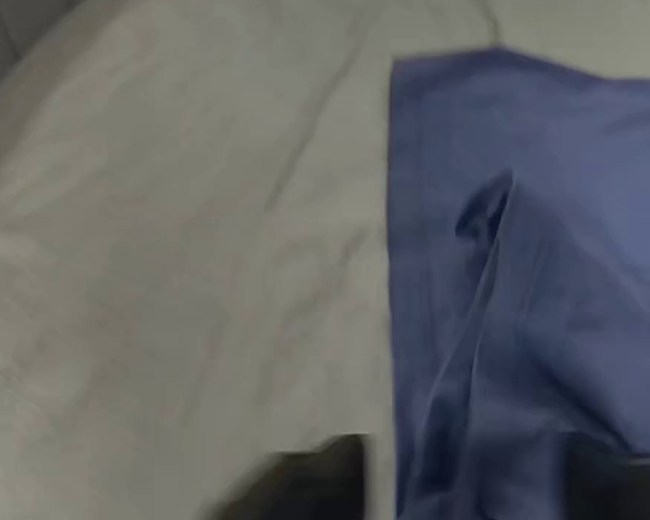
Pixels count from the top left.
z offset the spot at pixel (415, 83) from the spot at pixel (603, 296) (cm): 11.3
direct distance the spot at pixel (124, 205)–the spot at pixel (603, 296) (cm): 28.7
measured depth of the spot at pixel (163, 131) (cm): 30.0
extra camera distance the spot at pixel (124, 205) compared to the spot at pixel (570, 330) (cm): 10.7
